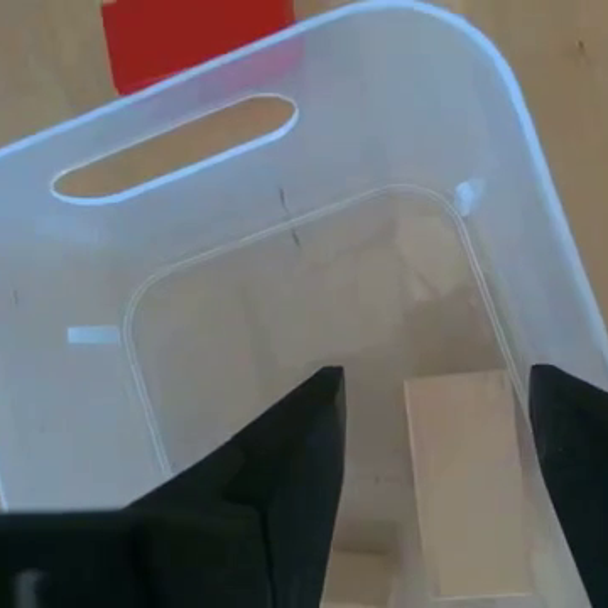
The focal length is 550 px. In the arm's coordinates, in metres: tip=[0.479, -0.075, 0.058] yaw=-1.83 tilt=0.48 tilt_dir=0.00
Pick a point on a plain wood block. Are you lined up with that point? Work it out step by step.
Plain wood block: at (466, 473)
Spot straight below the gripper: (445, 382)
Gap right in the picture: about 0.006 m
Gap up in the picture: about -0.025 m
Picture right, in the arm's axes = (cos(yaw), sin(yaw)) = (cos(-1.83), sin(-1.83)) = (-0.256, -0.967)
Picture up, in the arm's axes = (-sin(yaw), cos(yaw)) = (0.967, -0.256)
Move = gap right * picture right + gap up * picture up = 0.006 * (-0.256, -0.967) + (-0.025) * (0.967, -0.256) = (-0.026, 0.001) m
Goal = tip + move = (0.479, -0.075) + (-0.026, 0.001) = (0.453, -0.074) m
Distance to move = sqrt((-0.026)^2 + 0.001^2) = 0.026 m
Lined up (within 0.02 m)? 0.026 >= 0.02, so no
